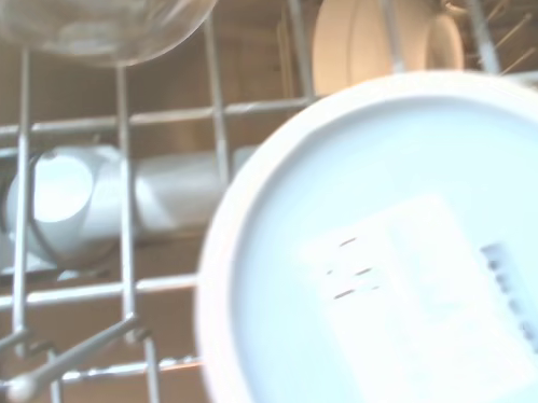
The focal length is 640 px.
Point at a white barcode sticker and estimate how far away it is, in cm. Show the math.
Position in the image: (433, 346)
Endpoints: (341, 350), (491, 280)
Apparent span = √((491 − 341)² + (350 − 280)²) = 166 px
Real span ≈ 2.6 cm
Distance = focal length × real span / apparent span = 640 × 2.6 / 166 = 10.0 cm
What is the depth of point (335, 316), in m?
0.10
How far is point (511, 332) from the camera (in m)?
0.10
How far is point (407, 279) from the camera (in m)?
0.10
